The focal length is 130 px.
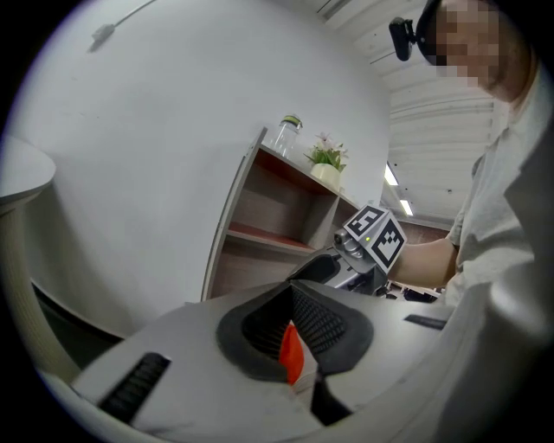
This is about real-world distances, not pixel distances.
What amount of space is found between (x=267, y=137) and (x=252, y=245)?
1.246 ft

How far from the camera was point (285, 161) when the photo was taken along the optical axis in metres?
0.315

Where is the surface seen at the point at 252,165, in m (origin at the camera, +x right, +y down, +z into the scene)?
(-0.094, -0.174, 0.400)

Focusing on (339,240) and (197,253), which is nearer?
(339,240)

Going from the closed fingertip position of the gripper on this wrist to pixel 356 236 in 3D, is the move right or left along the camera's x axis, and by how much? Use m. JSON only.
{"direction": "right", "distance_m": 0.098}

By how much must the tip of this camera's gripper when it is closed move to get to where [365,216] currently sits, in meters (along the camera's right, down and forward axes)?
(0.123, -0.057, 0.073)

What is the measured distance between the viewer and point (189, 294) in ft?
1.192

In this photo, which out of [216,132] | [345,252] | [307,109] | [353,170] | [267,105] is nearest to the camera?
[345,252]

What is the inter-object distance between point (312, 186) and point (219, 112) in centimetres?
39.0

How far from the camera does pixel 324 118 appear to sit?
0.498m

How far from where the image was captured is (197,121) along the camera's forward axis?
0.298 m

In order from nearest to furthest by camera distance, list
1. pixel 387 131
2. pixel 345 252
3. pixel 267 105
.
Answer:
pixel 345 252
pixel 267 105
pixel 387 131

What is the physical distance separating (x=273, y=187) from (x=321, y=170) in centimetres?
17.5

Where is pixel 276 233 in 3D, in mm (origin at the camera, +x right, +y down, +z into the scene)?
(-18, 52, 481)

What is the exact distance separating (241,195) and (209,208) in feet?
0.351

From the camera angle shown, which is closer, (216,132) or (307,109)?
(216,132)

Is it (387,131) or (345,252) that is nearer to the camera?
(345,252)

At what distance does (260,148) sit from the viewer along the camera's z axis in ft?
0.933

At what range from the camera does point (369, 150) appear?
69.6 centimetres

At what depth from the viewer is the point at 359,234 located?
6.61 inches

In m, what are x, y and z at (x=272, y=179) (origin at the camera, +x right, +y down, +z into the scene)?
(-0.032, -0.138, 0.439)

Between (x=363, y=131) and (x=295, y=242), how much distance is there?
812 millimetres

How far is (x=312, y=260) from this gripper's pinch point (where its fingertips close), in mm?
125

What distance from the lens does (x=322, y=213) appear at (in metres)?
0.463

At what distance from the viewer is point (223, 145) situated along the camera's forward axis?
13.86 inches

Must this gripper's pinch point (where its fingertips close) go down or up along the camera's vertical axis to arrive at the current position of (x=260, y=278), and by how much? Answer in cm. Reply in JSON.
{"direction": "down", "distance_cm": 18.0}

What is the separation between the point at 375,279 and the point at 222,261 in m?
0.422
